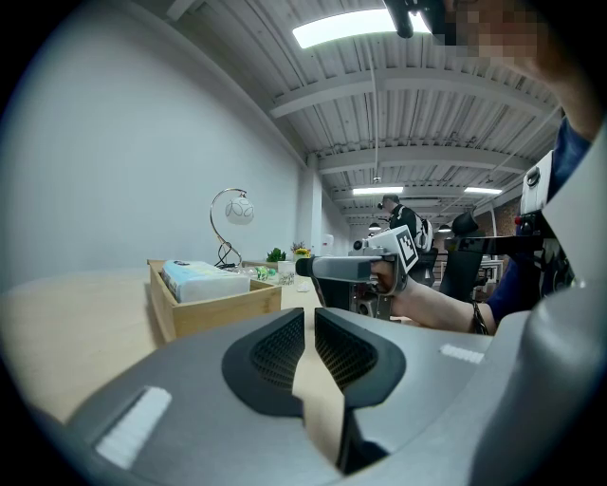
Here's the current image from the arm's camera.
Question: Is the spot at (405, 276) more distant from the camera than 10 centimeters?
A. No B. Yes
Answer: B

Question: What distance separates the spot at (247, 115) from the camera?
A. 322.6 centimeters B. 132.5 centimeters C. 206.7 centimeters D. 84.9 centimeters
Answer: B

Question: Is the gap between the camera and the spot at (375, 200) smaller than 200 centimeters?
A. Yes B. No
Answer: B

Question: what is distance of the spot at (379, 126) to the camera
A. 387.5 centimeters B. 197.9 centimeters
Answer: B

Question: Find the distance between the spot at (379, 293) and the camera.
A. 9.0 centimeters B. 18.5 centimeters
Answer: B

